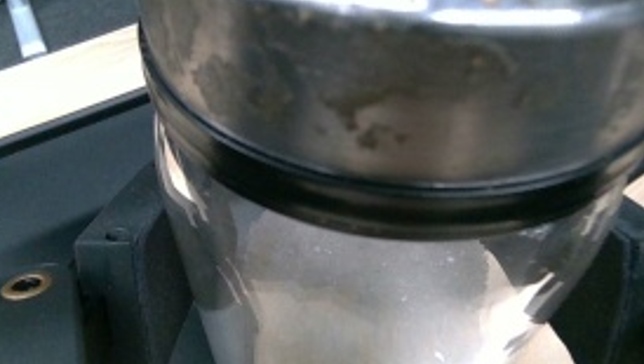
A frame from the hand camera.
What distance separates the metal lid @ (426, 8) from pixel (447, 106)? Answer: 0.008 meters
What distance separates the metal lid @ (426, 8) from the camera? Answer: 0.038 meters
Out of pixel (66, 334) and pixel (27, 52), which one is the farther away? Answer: pixel (27, 52)
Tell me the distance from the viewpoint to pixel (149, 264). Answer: 0.074 meters
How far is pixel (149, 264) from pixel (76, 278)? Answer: 0.010 meters
